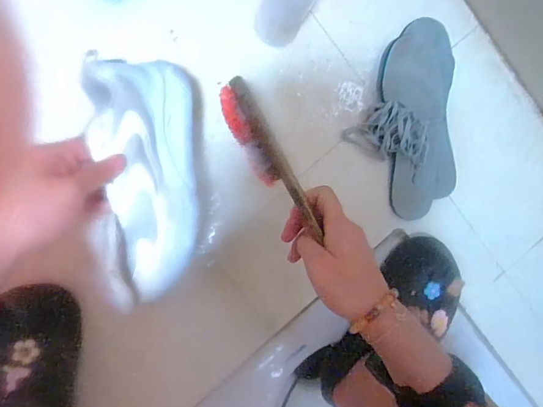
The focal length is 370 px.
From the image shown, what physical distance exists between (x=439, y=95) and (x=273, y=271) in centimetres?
31.2

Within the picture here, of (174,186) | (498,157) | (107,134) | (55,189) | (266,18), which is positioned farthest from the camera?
(498,157)

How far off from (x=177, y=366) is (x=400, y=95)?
0.45 metres

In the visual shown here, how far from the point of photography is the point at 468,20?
0.48 m

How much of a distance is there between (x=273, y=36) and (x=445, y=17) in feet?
0.77

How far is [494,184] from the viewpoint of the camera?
0.55m

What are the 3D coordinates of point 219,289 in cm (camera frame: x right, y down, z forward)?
(-6.6, 11.0, 47.0)

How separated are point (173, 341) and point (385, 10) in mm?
506

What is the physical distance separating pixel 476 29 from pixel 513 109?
0.12 metres

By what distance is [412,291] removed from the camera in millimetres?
446

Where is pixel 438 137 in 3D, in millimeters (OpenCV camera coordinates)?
(208, -82, 456)

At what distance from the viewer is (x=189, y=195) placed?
14.43 inches

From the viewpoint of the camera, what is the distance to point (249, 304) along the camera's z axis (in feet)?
1.54

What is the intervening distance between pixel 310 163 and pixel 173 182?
0.643 ft

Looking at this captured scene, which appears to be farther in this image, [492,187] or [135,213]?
[492,187]

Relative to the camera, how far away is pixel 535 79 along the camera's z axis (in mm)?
460

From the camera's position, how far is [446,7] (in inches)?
18.76

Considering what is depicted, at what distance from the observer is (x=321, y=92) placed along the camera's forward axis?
466mm

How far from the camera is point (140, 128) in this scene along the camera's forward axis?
0.34 m

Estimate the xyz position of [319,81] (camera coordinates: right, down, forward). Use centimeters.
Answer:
(6.1, -15.5, 46.5)

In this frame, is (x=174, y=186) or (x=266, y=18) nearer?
(x=174, y=186)

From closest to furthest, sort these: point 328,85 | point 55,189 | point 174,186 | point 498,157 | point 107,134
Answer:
point 55,189, point 107,134, point 174,186, point 328,85, point 498,157
